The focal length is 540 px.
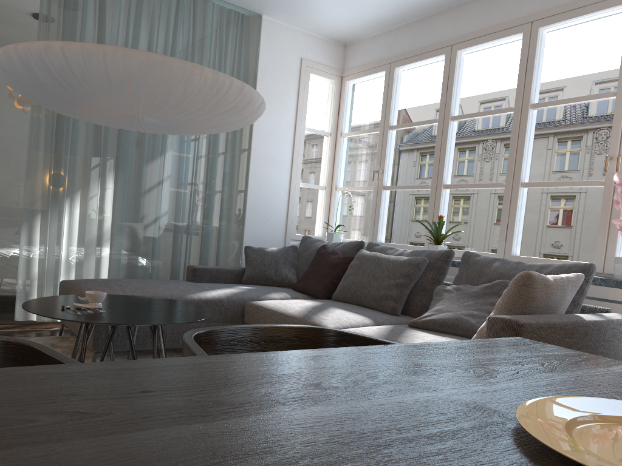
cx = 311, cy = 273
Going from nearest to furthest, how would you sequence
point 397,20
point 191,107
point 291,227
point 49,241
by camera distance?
point 191,107
point 49,241
point 397,20
point 291,227

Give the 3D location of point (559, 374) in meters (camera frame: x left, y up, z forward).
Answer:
(-0.47, -0.19, 1.01)

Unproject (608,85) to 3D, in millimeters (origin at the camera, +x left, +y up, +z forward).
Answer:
(-29398, 18520, 53001)

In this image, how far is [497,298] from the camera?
287 centimetres

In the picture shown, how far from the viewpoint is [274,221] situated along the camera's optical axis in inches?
200

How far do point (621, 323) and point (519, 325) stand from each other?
763mm

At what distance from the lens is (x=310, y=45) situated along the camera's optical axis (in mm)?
5080

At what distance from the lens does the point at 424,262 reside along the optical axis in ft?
11.4

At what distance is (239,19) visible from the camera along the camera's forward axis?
4.63 m

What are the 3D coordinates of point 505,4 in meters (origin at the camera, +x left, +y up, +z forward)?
(-1.39, 1.92, 3.84)

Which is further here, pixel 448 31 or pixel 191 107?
pixel 448 31

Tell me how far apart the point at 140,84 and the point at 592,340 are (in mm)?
2320

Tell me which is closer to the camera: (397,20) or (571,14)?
(571,14)

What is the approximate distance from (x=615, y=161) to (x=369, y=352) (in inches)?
112

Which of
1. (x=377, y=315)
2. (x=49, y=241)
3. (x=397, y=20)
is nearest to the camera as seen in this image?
(x=377, y=315)

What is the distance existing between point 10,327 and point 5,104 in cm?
157

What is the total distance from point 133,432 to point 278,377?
0.95ft

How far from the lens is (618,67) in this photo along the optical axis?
23.5 meters

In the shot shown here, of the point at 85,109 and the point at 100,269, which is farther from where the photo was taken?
the point at 100,269

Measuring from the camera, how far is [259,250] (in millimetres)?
4553

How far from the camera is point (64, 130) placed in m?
3.95

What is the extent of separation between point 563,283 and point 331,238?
283cm

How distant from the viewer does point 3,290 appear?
384cm
